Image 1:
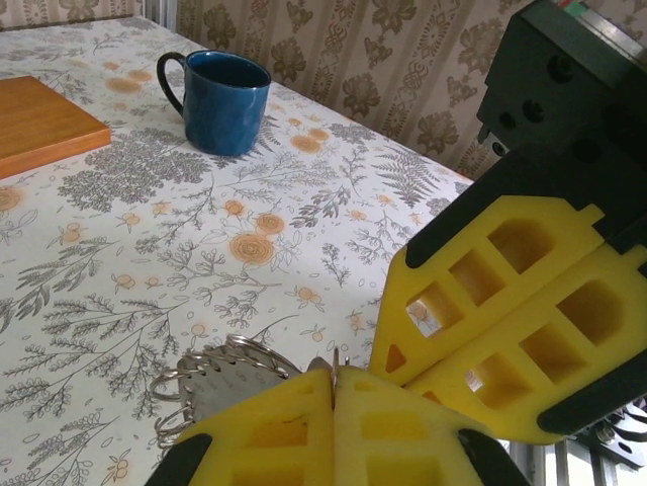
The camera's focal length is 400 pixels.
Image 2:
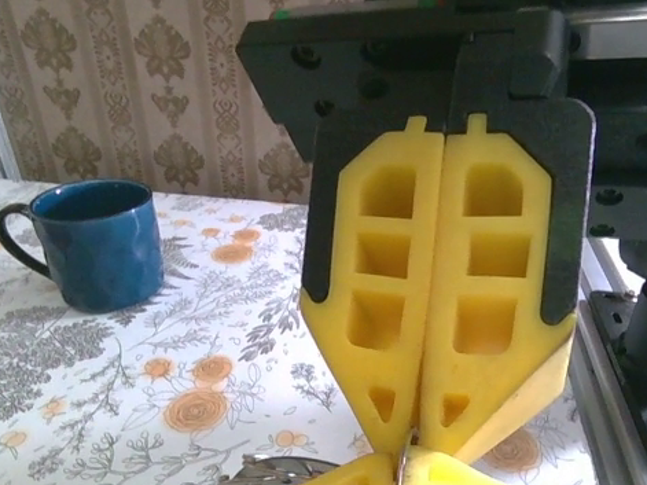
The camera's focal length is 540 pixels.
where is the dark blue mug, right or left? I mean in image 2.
Left
